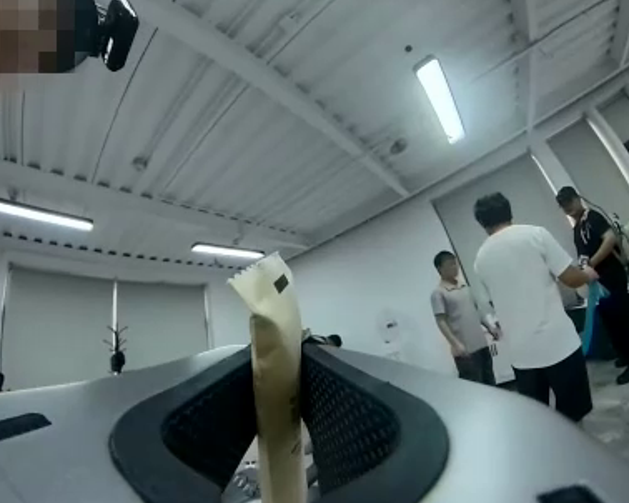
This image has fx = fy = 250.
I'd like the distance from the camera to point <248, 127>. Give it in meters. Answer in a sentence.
The estimated depth of point <248, 127> from the camera is 1.91 metres.

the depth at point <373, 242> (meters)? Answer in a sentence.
Point <373, 242> appears at a camera distance of 3.96 metres.

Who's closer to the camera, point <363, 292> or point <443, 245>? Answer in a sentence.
Weighing point <363, 292> against point <443, 245> for camera distance, the nearer is point <443, 245>.

